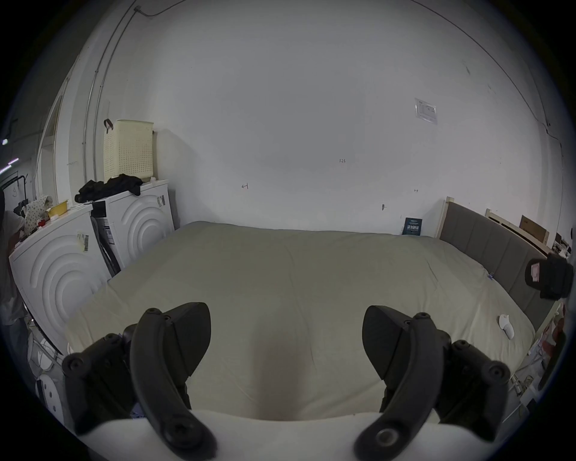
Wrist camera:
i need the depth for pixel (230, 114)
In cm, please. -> 93.3 centimetres
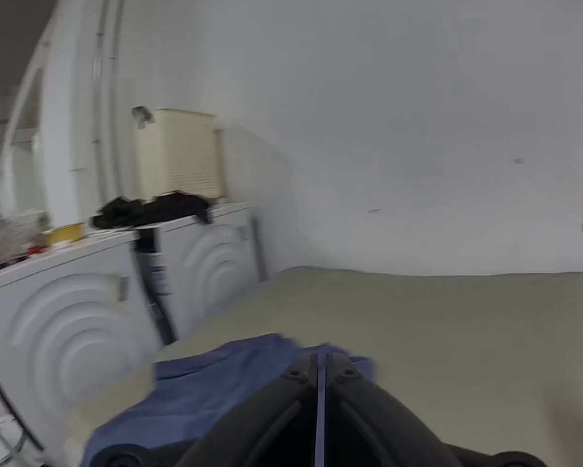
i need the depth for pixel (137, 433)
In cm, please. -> 42.3 centimetres
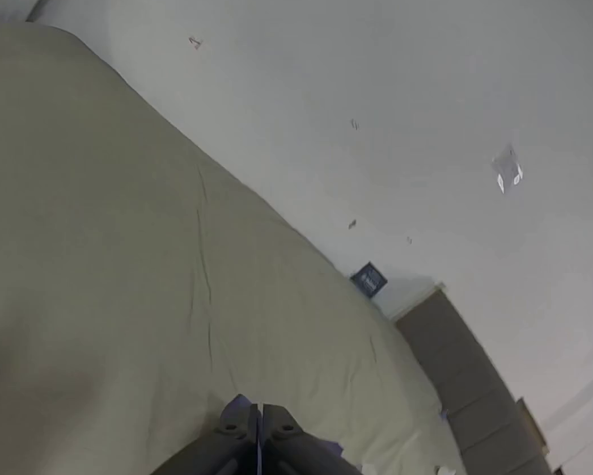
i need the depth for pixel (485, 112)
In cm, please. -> 123.3 centimetres
